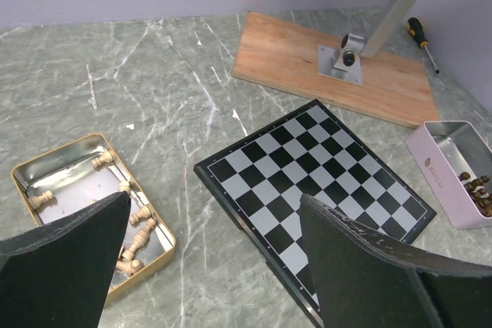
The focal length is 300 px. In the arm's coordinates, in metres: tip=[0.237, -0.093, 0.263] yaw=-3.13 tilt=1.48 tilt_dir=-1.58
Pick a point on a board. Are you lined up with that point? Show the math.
Board: at (303, 156)
Going straight down, the gripper lands at: (179, 294)
Offset right in the picture ≈ 0.179 m
Offset up in the picture ≈ 0.211 m
Picture right, in the arm's axes = (cos(yaw), sin(yaw)) = (cos(-3.13), sin(-3.13)) = (-1.000, -0.012)
Picture up, in the arm's axes = (-sin(yaw), cos(yaw)) = (0.012, -1.000)
Move = offset right × picture right + offset up × picture up = 0.179 × (-1.000, -0.012) + 0.211 × (0.012, -1.000) = (-0.176, -0.213) m
Goal = tip + move = (0.237, -0.093) + (-0.176, -0.213) = (0.061, -0.306) m
Length of the move = √((-0.176)² + (-0.213)²) = 0.276 m
Lined up (within 0.02 m)? 0.276 ≥ 0.02, so no
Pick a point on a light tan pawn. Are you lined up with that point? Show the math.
Light tan pawn: at (35, 199)
Going straight down, the gripper lands at: (179, 294)
Offset right in the picture ≈ -0.188 m
Offset up in the picture ≈ 0.097 m
Picture right, in the arm's axes = (cos(yaw), sin(yaw)) = (cos(-3.13), sin(-3.13)) = (-1.000, -0.012)
Picture up, in the arm's axes = (-sin(yaw), cos(yaw)) = (0.012, -1.000)
Move = offset right × picture right + offset up × picture up = -0.188 × (-1.000, -0.012) + 0.097 × (0.012, -1.000) = (0.189, -0.095) m
Goal = tip + move = (0.237, -0.093) + (0.189, -0.095) = (0.426, -0.188) m
Length of the move = √(0.189² + (-0.095)²) = 0.212 m
Lined up (within 0.02 m)? 0.212 ≥ 0.02, so no
